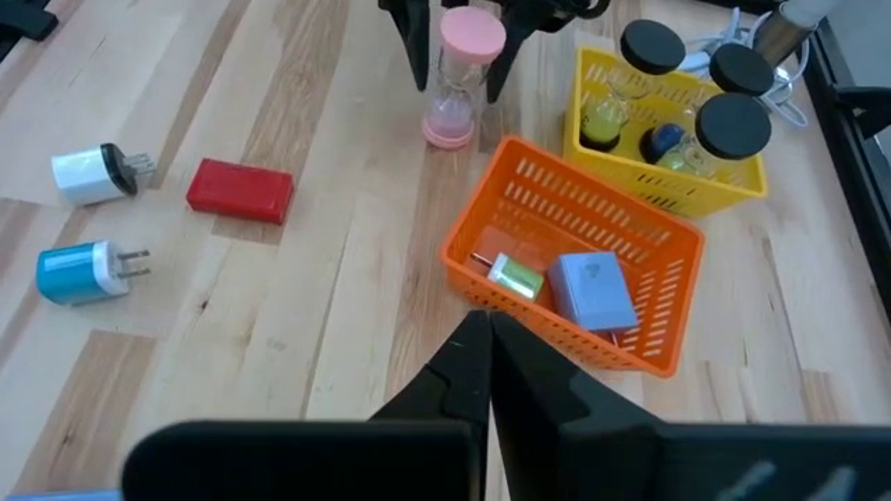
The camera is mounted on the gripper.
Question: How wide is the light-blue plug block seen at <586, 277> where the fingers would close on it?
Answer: Best guess: 0.048 metres.

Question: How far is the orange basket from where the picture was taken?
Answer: The orange basket sits about 0.351 metres away.

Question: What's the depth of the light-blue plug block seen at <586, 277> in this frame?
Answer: Maybe 0.308 metres.

